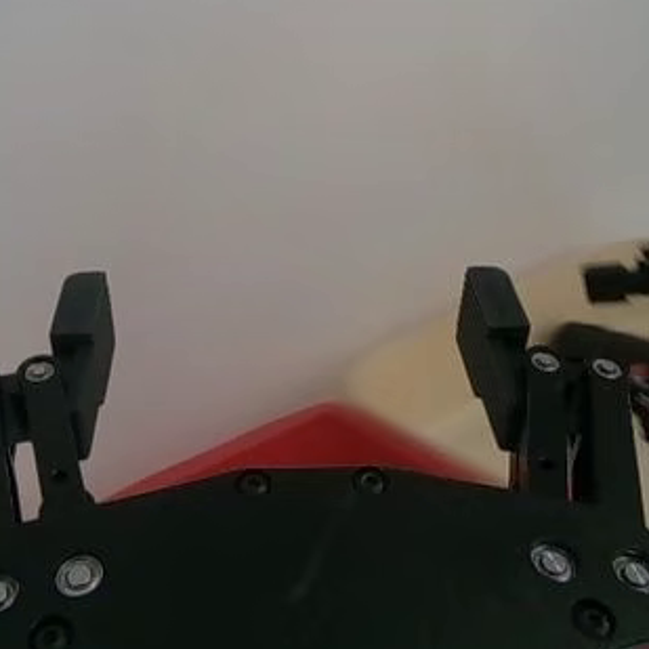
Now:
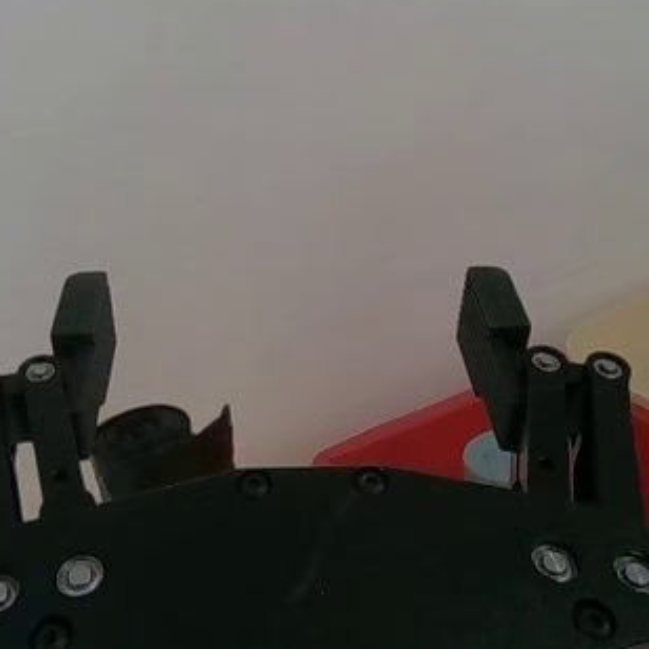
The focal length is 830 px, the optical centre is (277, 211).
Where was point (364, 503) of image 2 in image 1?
on the gripper
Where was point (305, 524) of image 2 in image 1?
on the gripper
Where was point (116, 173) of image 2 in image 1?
out of view
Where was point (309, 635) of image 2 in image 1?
on the gripper
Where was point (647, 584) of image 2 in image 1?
on the gripper
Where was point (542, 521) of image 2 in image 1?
on the gripper
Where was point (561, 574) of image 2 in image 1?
on the gripper
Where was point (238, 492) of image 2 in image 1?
on the gripper
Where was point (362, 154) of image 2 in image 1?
[17, 179]
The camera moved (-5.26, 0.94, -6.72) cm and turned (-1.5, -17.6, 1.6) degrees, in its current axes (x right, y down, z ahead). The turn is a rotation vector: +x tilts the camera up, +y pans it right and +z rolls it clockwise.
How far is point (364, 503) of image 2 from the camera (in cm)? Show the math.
Match in image 1: it moves with the camera, so can't triangulate
Estimated depth ≈ 12.6 cm
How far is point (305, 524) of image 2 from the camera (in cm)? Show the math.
Match in image 1: it moves with the camera, so can't triangulate
Estimated depth ≈ 12.3 cm
